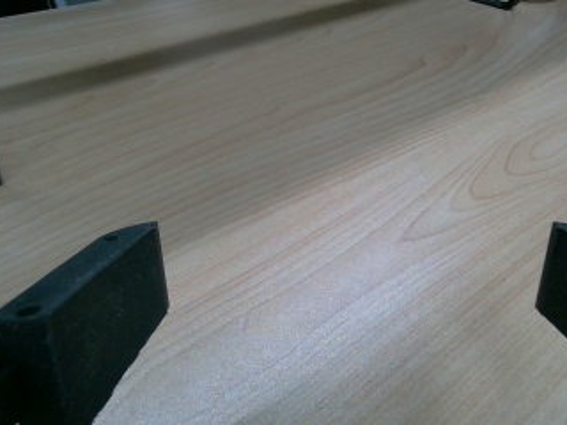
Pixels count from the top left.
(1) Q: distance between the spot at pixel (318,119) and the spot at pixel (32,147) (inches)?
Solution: 6 in
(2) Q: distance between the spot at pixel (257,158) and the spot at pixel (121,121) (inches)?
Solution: 3 in
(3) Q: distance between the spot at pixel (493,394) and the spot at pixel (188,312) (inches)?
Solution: 4 in
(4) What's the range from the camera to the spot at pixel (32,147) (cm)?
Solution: 20 cm
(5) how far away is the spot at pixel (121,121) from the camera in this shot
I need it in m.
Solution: 0.21 m
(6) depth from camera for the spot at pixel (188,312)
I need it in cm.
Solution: 12 cm
